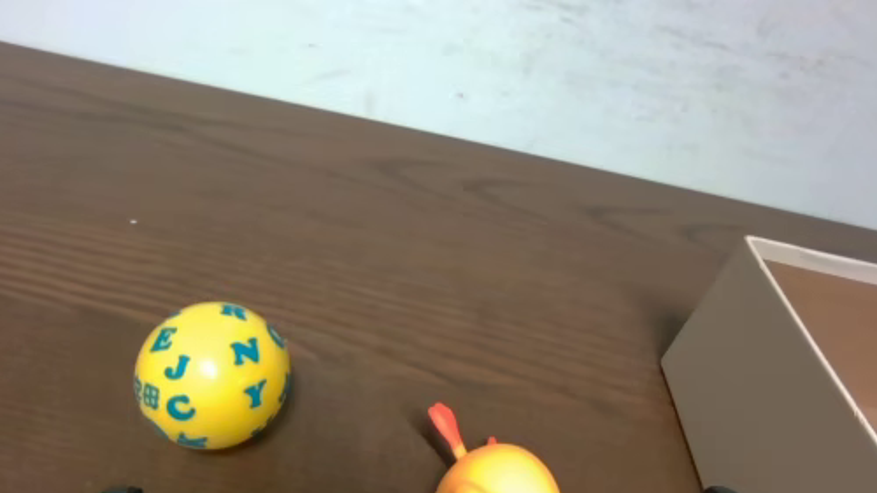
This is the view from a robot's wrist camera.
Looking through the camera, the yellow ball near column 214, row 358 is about 22.9 centimeters away.
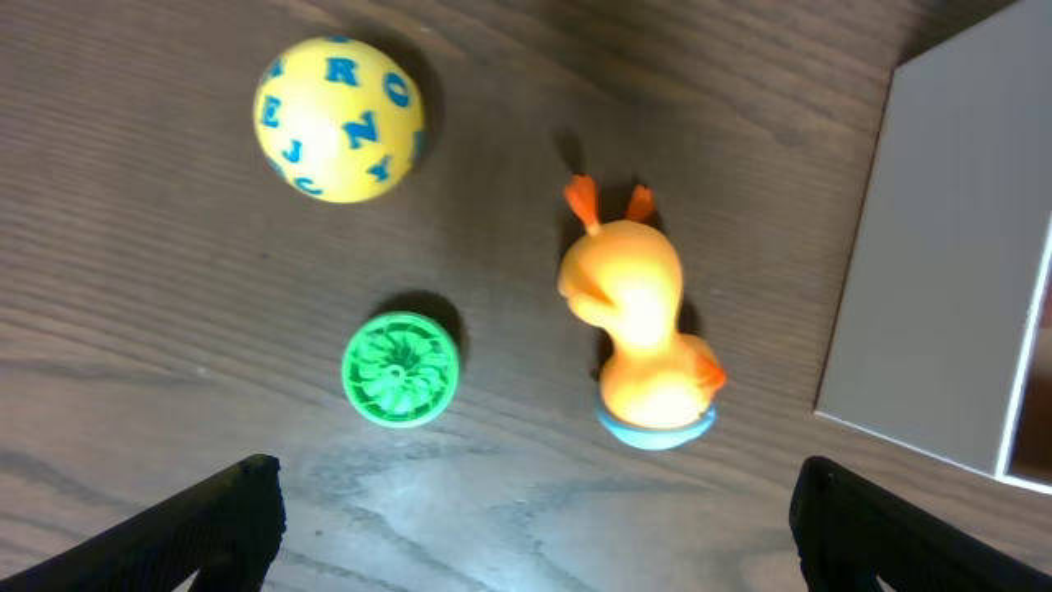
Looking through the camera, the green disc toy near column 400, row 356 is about 23.5 centimeters away.
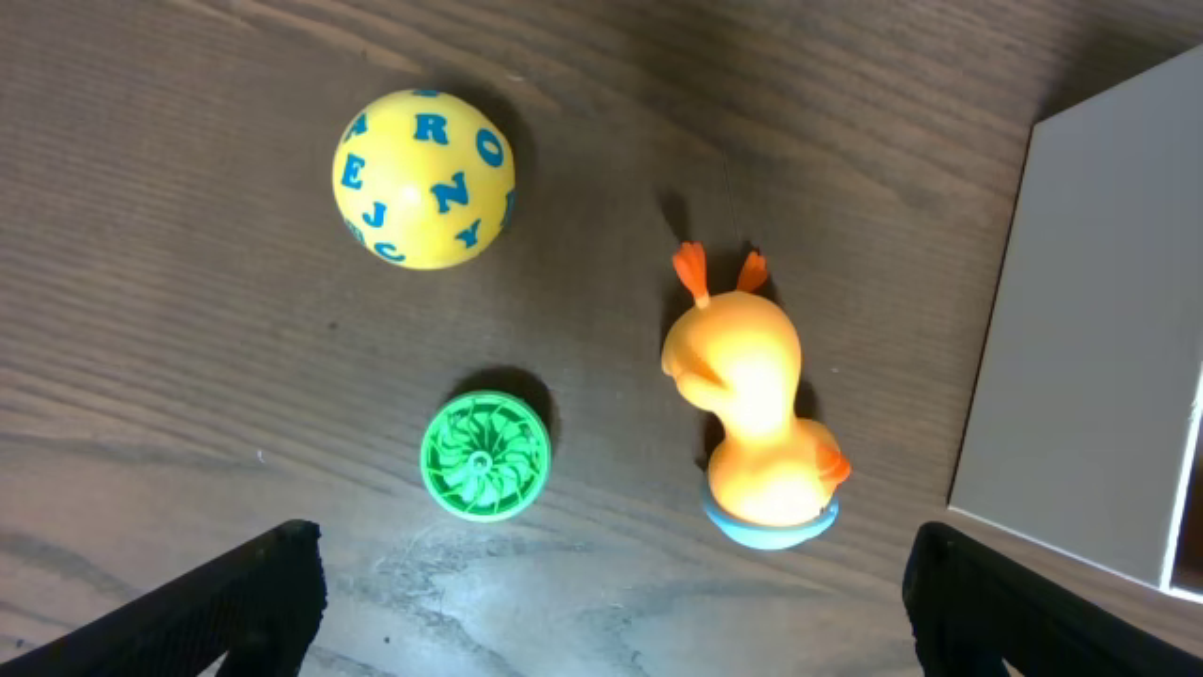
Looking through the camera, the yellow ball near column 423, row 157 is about 20.2 centimeters away.
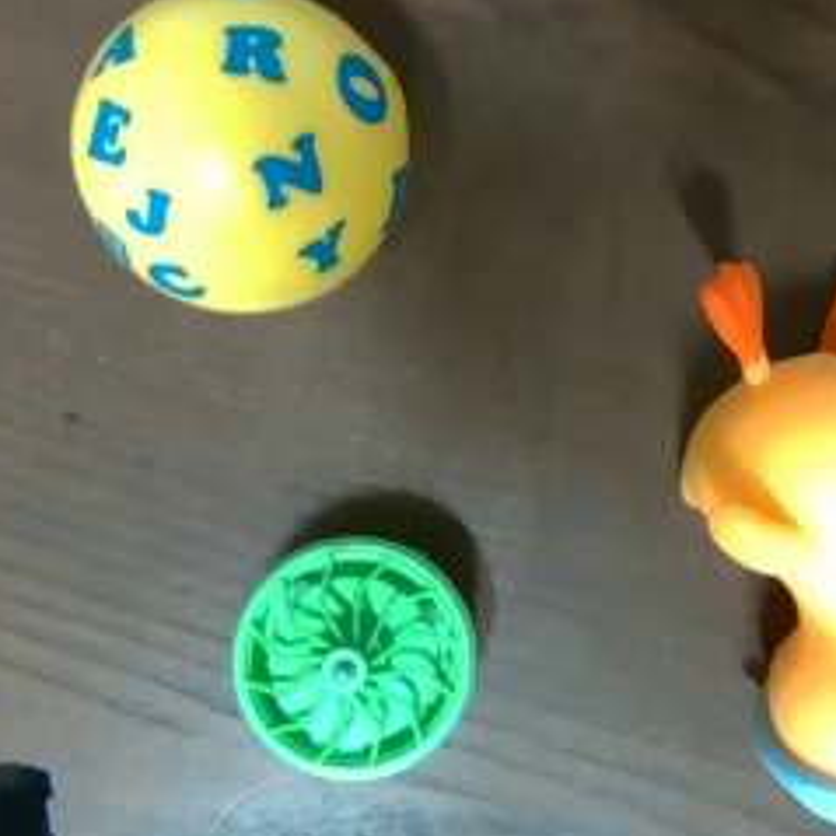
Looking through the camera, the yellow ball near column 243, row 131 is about 20.3 centimeters away.
